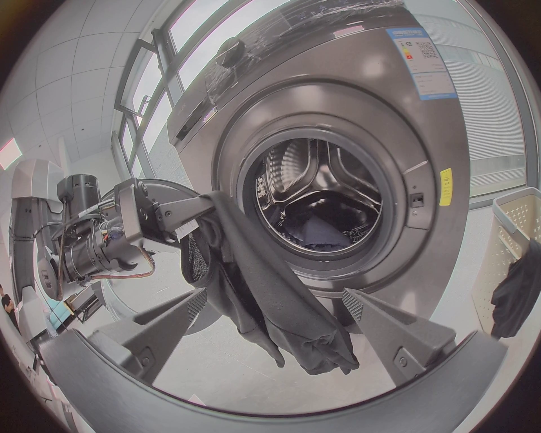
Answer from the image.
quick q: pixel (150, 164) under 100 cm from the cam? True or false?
false

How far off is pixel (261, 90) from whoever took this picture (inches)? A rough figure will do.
7 in, roughly.

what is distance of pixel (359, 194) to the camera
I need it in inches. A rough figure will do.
Looks like 18 in.

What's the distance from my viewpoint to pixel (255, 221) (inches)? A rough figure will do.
Roughly 15 in from the viewpoint.

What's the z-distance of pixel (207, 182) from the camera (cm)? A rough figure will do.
Looks like 36 cm.

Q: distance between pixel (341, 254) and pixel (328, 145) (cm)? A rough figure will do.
Close to 34 cm.

